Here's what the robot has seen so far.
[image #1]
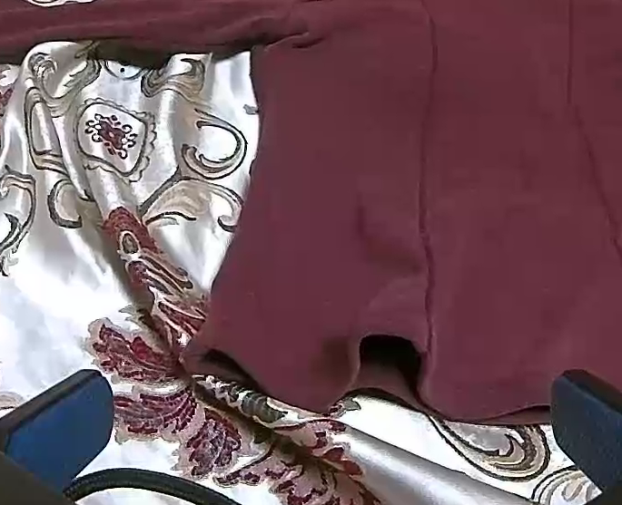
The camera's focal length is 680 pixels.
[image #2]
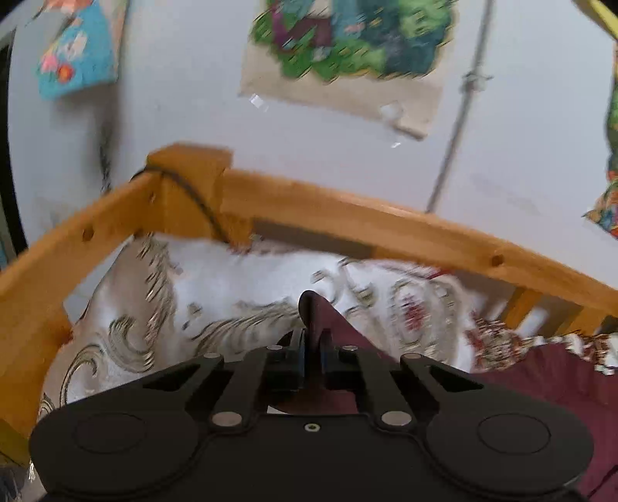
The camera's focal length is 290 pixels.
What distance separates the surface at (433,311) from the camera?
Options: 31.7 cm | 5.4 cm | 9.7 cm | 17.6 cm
31.7 cm
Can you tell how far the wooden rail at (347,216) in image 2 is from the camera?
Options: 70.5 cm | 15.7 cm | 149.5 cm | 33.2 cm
33.2 cm
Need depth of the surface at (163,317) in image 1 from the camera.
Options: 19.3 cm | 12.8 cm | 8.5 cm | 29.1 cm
29.1 cm
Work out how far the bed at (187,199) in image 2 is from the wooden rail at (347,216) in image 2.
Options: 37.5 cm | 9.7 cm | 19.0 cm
19.0 cm
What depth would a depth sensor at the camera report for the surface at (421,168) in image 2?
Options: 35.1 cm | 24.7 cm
35.1 cm
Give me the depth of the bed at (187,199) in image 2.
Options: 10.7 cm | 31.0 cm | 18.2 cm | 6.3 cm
31.0 cm
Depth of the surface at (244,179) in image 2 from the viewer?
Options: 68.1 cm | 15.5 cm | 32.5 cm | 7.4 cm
32.5 cm
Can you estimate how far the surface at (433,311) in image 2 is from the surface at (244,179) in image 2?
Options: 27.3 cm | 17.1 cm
27.3 cm
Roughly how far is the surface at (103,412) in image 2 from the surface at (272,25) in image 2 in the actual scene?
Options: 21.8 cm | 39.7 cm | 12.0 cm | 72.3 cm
39.7 cm
